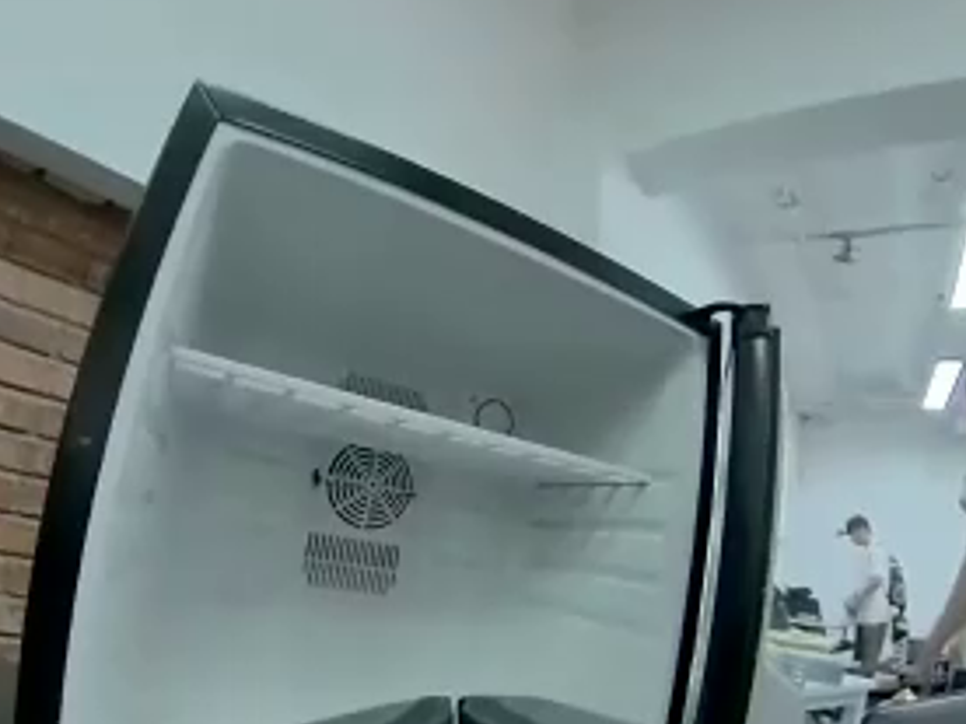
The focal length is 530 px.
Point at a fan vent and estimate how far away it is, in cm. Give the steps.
Location: (337, 561)
Opposite edges: (307, 557), (397, 572)
Size in pixels = sqrt((397 - 307)^2 + (572 - 557)^2) = 91 px
Actual size: about 8.3 cm
Distance = focal length * actual size / size in pixels = 530 * 8.3 / 91 = 48.3 cm
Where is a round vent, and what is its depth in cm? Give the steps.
Location: (365, 487)
Opposite edges: (322, 479), (411, 498)
Size in pixels = sqrt((411 - 322)^2 + (498 - 479)^2) = 91 px
Actual size: about 8.3 cm
Distance = focal length * actual size / size in pixels = 530 * 8.3 / 91 = 48.3 cm
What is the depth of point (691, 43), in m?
1.257
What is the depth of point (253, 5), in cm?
72.1
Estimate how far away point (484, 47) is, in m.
1.165
